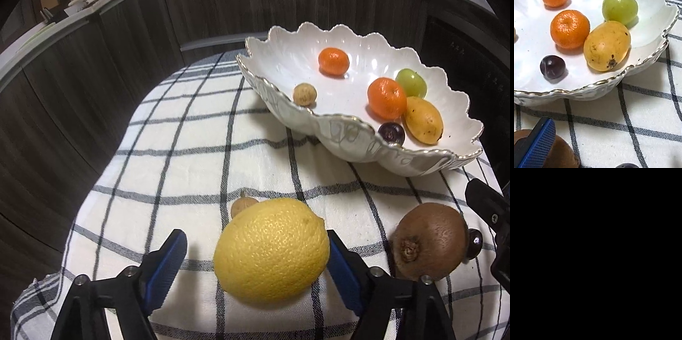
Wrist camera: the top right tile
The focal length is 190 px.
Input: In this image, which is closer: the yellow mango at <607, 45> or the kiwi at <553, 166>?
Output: Pretty sure it's the kiwi.
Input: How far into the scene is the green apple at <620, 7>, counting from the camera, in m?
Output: The green apple at <620, 7> sits about 0.234 m away.
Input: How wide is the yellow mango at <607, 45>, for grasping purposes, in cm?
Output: Best guess: 4.7 cm.
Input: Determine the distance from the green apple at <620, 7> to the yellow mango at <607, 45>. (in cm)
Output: Around 6.9 cm.
